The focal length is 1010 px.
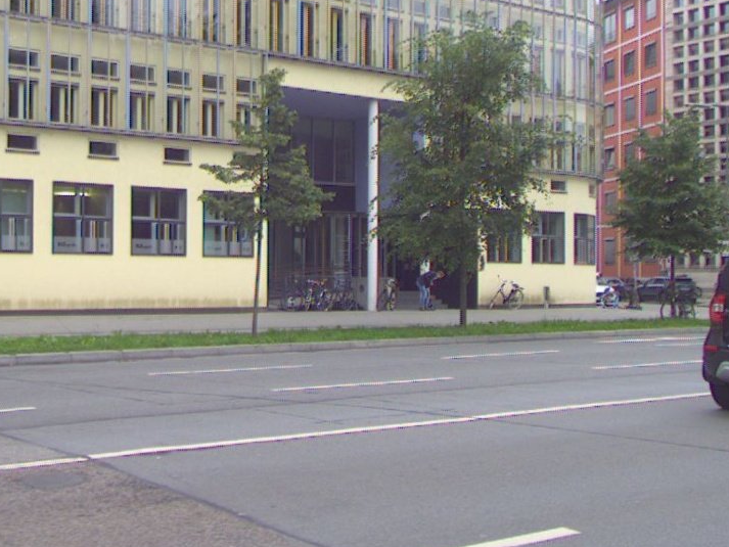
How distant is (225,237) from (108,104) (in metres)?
5.40

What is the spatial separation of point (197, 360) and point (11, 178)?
13.4 metres

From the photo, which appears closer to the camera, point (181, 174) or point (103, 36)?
point (103, 36)

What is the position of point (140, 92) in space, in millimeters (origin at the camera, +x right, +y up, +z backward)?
(-6355, 4984, -28115)

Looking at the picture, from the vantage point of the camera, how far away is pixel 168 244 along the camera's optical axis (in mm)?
28925

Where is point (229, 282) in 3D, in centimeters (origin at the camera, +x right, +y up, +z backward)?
(-414, -28, -3071)

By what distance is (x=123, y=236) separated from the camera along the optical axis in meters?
28.1

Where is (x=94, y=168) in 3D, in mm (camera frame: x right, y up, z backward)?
(-7547, 2843, -27471)

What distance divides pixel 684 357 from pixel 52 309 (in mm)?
19664

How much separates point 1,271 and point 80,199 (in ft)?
10.1

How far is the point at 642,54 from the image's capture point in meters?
72.1

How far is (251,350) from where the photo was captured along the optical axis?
17202 millimetres

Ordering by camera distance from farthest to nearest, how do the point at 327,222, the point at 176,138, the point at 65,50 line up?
the point at 327,222 → the point at 176,138 → the point at 65,50

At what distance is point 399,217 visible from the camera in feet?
80.4

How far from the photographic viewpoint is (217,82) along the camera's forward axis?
99.4ft

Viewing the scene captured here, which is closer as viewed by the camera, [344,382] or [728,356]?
[728,356]

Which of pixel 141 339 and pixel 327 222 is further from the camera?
pixel 327 222

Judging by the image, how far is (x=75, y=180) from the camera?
1068 inches

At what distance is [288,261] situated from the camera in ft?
136

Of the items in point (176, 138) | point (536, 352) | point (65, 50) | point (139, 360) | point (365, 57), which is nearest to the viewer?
point (139, 360)

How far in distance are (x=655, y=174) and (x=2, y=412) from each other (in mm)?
24215

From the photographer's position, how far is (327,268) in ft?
129

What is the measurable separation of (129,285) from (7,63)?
6.94m
